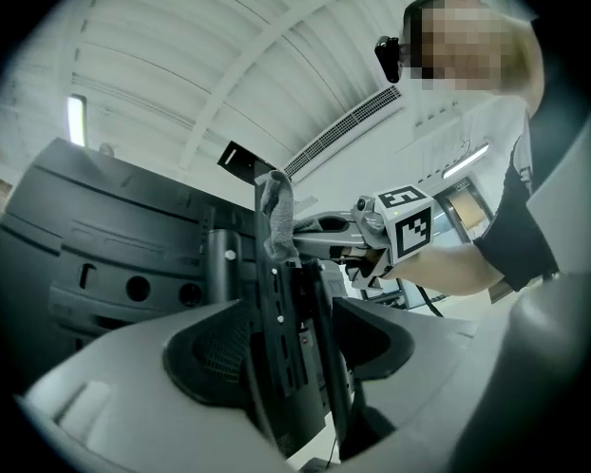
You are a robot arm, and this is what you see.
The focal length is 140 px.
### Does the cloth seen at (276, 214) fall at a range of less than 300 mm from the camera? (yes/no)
Yes.

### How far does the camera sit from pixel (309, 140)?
1431 mm.

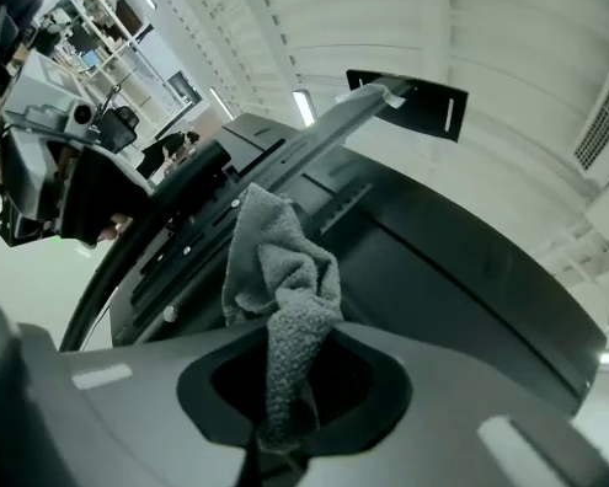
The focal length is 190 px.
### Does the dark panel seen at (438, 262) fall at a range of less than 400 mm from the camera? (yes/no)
Yes.

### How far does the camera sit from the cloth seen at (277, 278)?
112 mm.

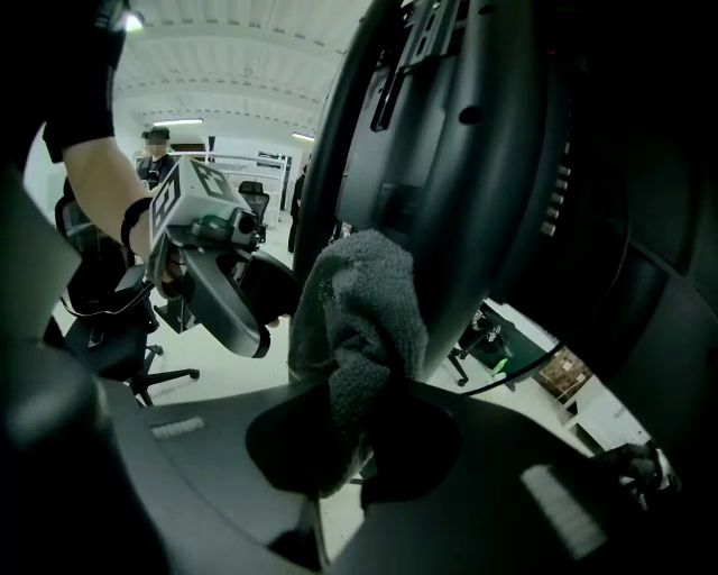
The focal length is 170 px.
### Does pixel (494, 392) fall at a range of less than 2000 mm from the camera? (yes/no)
Yes.

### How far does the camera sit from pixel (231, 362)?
929 mm.

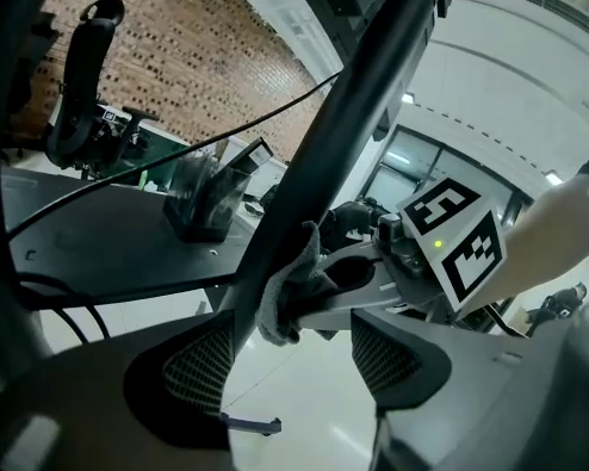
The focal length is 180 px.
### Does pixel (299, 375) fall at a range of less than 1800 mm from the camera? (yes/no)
Yes.

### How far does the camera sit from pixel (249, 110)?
2248 mm.

